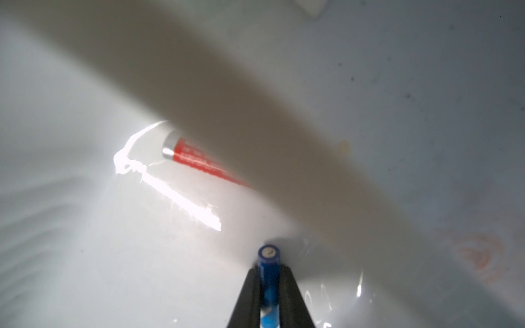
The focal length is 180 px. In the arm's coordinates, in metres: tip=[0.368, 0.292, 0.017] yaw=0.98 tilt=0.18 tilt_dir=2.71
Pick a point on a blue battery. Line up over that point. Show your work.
Blue battery: pixel (268, 260)
Going straight down, the gripper lands at: (264, 273)
Error right in the image ≈ 0.001 m
Error up in the image ≈ 0.014 m
Image right, in the arm's axes = (cos(yaw), sin(yaw)) = (cos(0.98), sin(0.98)) = (0.557, 0.830)
Image up, in the arm's axes = (-sin(yaw), cos(yaw)) = (-0.830, 0.557)
Move = error right × image right + error up × image up = 0.001 × (0.557, 0.830) + 0.014 × (-0.830, 0.557) = (-0.011, 0.009) m
New position = tip + move = (0.368, 0.292) + (-0.011, 0.009) = (0.357, 0.301) m
Distance to move = √((-0.011)² + 0.009²) = 0.014 m
Lined up before moving (within 0.02 m)? 0.014 < 0.02, so yes
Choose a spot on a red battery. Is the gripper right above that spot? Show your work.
Red battery: pixel (198, 161)
Going straight down, the gripper lands at: (264, 273)
Error right in the image ≈ -0.028 m
Error up in the image ≈ 0.056 m
Image right, in the arm's axes = (cos(yaw), sin(yaw)) = (cos(0.98), sin(0.98)) = (0.557, 0.830)
Image up, in the arm's axes = (-sin(yaw), cos(yaw)) = (-0.830, 0.557)
Move = error right × image right + error up × image up = -0.028 × (0.557, 0.830) + 0.056 × (-0.830, 0.557) = (-0.062, 0.008) m
New position = tip + move = (0.368, 0.292) + (-0.062, 0.008) = (0.306, 0.300) m
Distance to move = √((-0.062)² + 0.008²) = 0.063 m
Lined up (within 0.02 m)? 0.063 ≥ 0.02, so no
